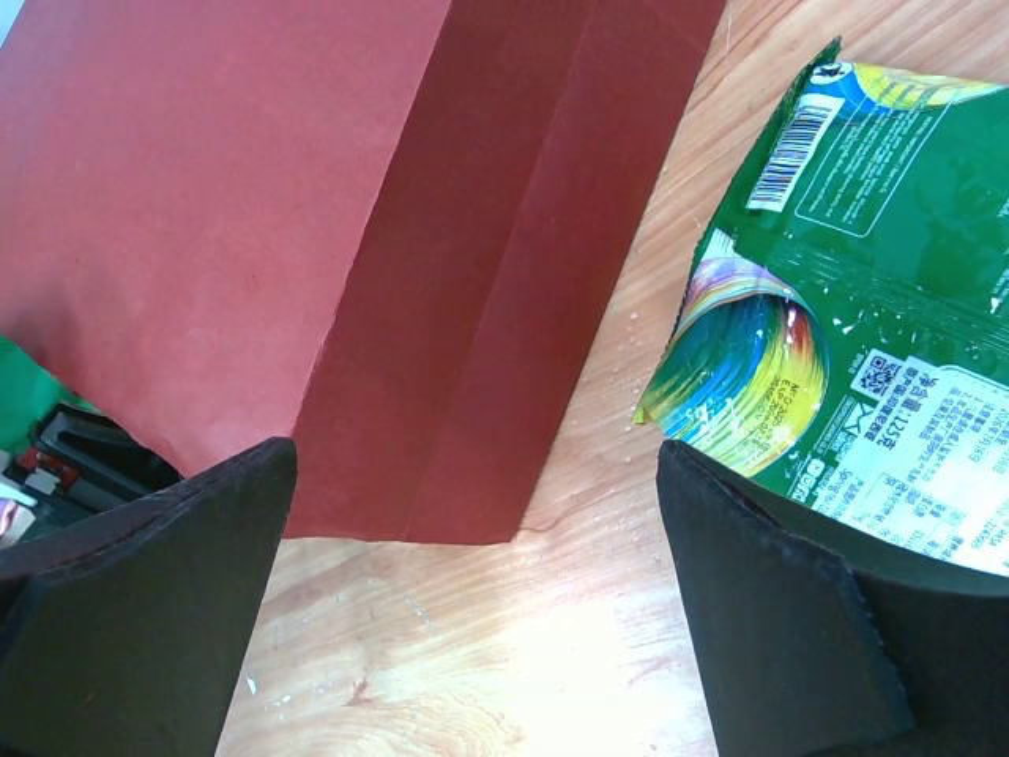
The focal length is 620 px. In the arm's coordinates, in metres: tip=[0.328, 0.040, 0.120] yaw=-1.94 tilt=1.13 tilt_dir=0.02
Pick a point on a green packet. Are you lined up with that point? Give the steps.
Green packet: at (836, 363)
Spot straight below the gripper: (662, 454)
Error right in the picture ≈ 0.068 m
Error up in the picture ≈ 0.025 m
Picture right, in the arm's axes = (cos(yaw), sin(yaw)) = (cos(-1.94), sin(-1.94)) = (-0.361, -0.933)
Picture up, in the arm's axes = (-sin(yaw), cos(yaw)) = (0.933, -0.361)
Move = error right · picture right + error up · picture up = 0.068 · (-0.361, -0.933) + 0.025 · (0.933, -0.361) = (-0.001, -0.072) m
Target = tip + move = (0.328, 0.040) + (-0.001, -0.072) = (0.327, -0.032) m
Distance to move = √((-0.001)² + (-0.072)²) = 0.072 m
Lined up (within 0.02 m)? 0.072 ≥ 0.02, so no
